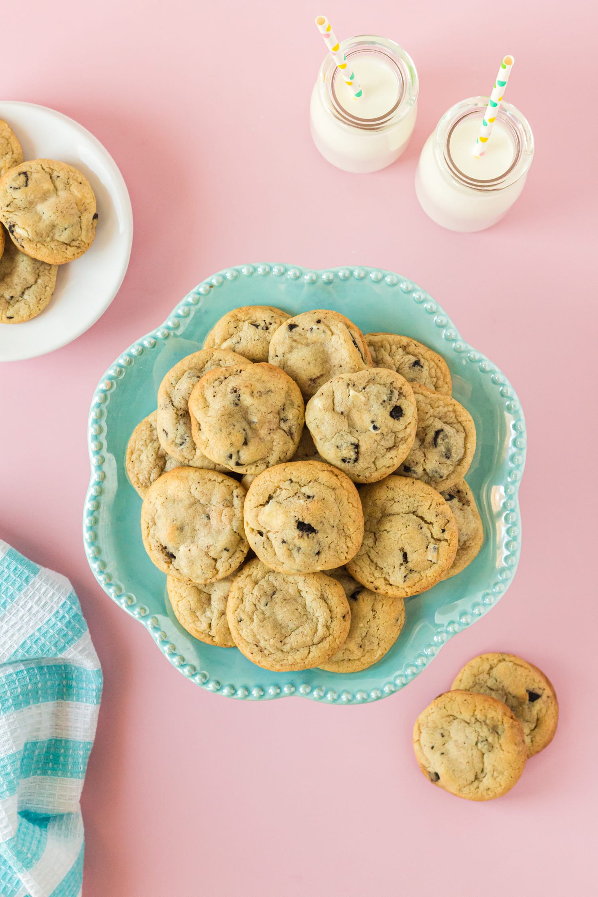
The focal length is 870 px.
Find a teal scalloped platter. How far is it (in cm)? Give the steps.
Location: (370, 314)
Edge pixels: (87, 493), (521, 465)
Size in the image = sqrt((521 - 87)^2 + (493 - 465)^2) = 435 px
True size: about 26.9 cm
Depth = focal length * true size / size in the image = 870 * 26.9 / 435 = 53.8 cm
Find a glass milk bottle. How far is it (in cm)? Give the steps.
Location: (369, 113)
Edge pixels: (346, 170), (384, 38)
Size in the image = sqrt((384 - 346)^2 + (170 - 38)^2) = 137 px
True size: about 10.0 cm
Depth = focal length * true size / size in the image = 870 * 10.0 / 137 = 63.5 cm
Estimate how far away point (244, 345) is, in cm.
51.7
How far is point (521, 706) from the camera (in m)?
0.689
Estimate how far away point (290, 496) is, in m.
0.476
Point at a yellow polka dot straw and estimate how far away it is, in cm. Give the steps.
Location: (493, 106)
Edge pixels: (476, 158), (509, 56)
Size in the image = sqrt((509 - 476)^2 + (158 - 56)^2) = 107 px
True size: about 7.2 cm
Depth = focal length * true size / size in the image = 870 * 7.2 / 107 = 58.5 cm
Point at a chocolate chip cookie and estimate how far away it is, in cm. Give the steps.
Location: (286, 618)
Edge pixels: (227, 604), (347, 632)
Size in the image = sqrt((347 - 227)^2 + (632 - 604)^2) = 123 px
True size: about 7.2 cm
Depth = focal length * true size / size in the image = 870 * 7.2 / 123 = 50.9 cm
